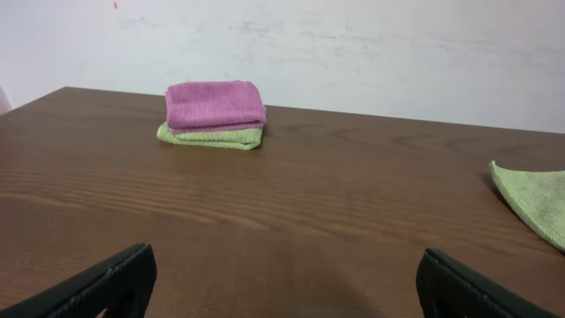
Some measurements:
length the magenta cloth please
Use centimeters. About 15.3 centimetres
what is distance of the magenta cloth to the camera
Use centimeters. About 46.7 centimetres
